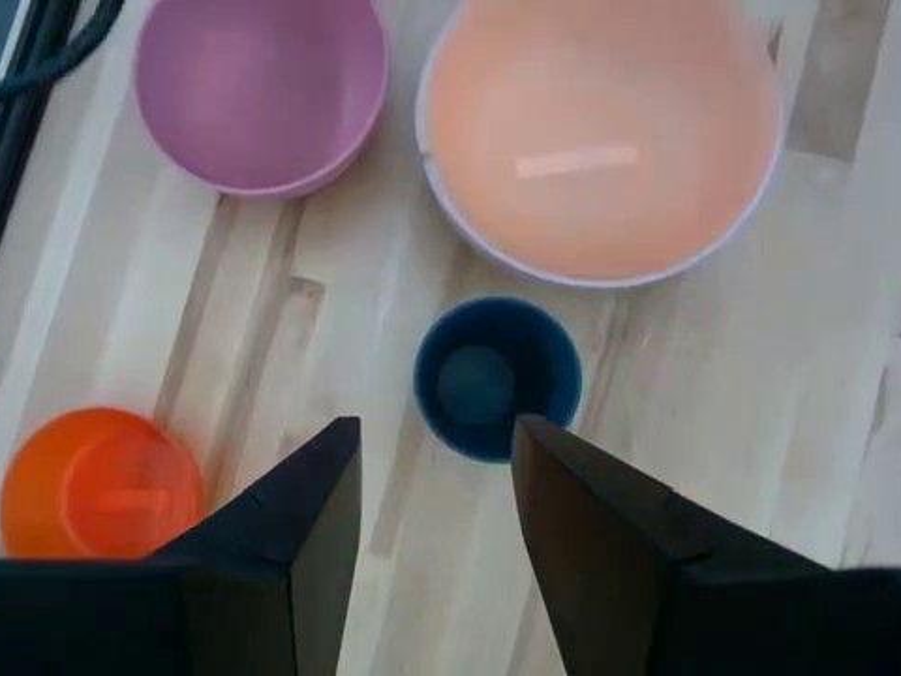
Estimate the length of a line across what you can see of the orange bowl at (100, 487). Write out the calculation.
Actual size ≈ 12.0 cm
Edge pixels: (2, 483), (203, 483)
Size in the image = 203 - 2 = 201 px
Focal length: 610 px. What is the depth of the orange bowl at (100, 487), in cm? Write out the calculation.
Distance = focal length · actual size / size in the image = 610 · 12.0 / 201 = 36.4 cm
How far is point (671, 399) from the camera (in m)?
0.381
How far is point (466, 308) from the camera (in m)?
0.296
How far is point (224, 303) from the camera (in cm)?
40.5
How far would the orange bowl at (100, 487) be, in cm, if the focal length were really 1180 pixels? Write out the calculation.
Distance = focal length · actual size / size in the image = 1180 · 12.0 / 201 = 70.4 cm
